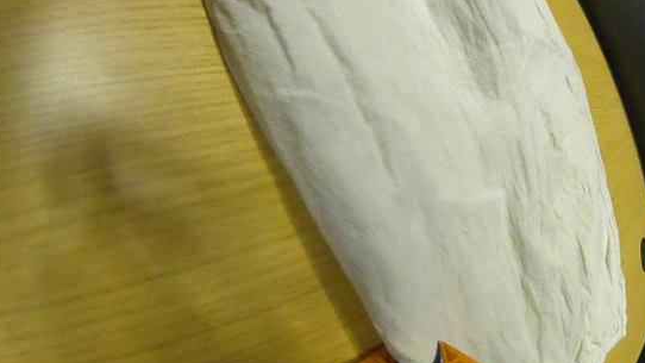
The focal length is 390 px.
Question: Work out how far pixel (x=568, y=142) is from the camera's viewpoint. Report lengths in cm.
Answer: 23.4 centimeters.

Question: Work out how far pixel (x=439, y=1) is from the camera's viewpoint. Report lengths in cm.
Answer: 17.9 centimeters.

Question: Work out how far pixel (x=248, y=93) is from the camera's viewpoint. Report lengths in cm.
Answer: 12.2 centimeters.

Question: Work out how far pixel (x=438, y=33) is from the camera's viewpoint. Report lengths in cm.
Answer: 17.4 centimeters.

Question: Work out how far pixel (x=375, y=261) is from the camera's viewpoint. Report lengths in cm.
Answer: 12.6 centimeters.

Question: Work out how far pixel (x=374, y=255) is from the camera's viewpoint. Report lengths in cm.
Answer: 12.7 centimeters.

